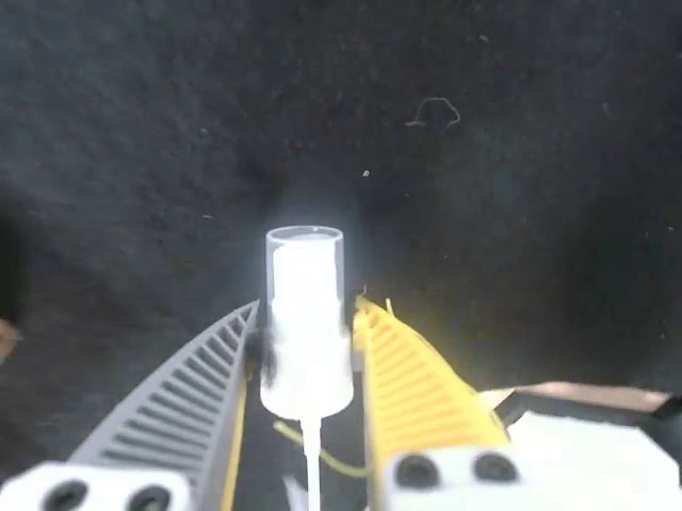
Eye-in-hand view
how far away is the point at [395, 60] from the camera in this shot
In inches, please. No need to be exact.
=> 6
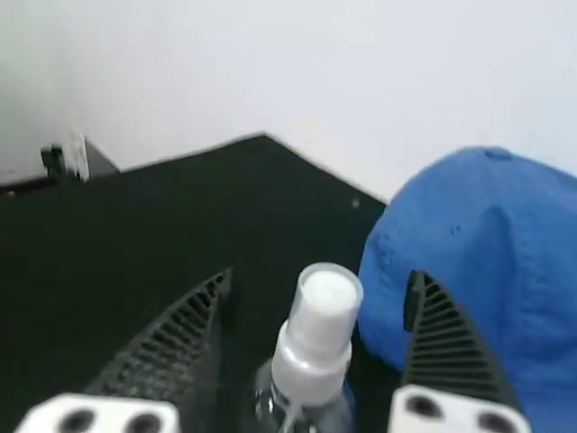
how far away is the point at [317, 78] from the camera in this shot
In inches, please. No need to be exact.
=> 20
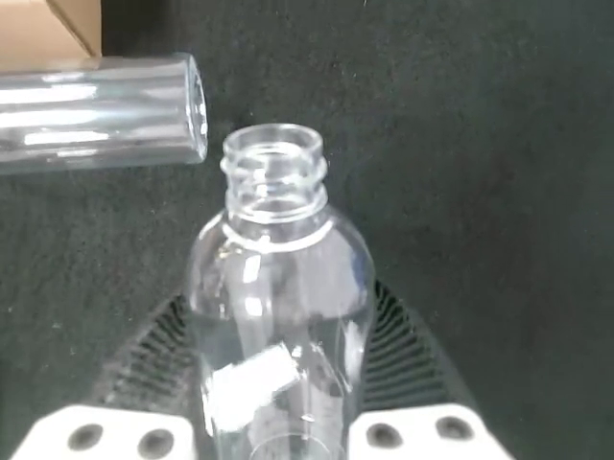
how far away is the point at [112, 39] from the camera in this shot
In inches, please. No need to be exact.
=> 8
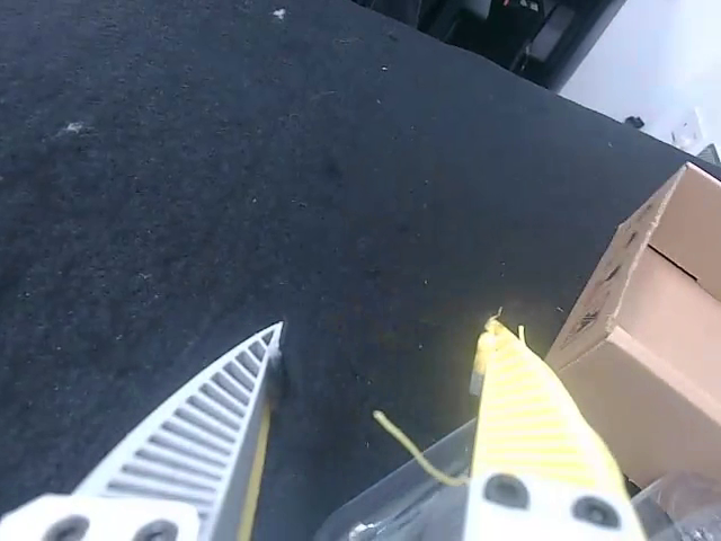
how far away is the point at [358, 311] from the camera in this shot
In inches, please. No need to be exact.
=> 9
